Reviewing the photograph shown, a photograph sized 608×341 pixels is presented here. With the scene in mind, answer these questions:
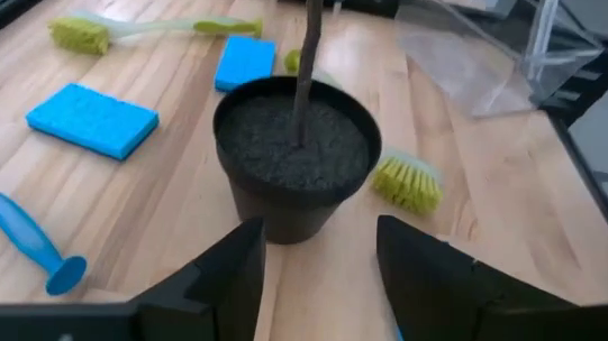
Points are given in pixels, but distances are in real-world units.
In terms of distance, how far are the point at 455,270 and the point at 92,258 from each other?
0.912ft

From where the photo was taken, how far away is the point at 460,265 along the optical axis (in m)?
0.073

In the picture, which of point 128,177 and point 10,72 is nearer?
point 128,177

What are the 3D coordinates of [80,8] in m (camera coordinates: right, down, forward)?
(-0.314, -0.228, 0.495)

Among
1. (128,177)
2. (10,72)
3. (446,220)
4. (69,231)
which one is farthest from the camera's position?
(10,72)

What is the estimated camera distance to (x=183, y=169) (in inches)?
13.37

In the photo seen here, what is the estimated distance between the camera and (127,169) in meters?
0.328

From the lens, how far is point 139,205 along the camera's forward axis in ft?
1.003

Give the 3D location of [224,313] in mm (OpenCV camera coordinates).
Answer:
(-14, 25, 63)

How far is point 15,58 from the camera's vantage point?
402 mm

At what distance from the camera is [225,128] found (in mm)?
263

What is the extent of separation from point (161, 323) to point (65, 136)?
1.174ft

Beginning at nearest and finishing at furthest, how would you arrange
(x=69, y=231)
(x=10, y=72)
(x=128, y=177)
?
(x=69, y=231), (x=128, y=177), (x=10, y=72)

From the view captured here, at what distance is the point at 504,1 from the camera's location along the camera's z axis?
0.559 metres

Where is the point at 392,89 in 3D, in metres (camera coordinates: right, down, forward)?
(0.118, -0.109, 0.490)

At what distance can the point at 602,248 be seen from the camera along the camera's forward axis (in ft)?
1.204

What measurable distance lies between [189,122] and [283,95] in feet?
0.435

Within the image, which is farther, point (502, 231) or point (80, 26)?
point (80, 26)

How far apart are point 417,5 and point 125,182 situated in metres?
0.440

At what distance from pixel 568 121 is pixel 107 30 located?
619 mm

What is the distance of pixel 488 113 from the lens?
47.3cm

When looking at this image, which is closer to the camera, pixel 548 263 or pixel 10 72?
pixel 548 263

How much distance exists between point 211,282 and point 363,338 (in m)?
0.233
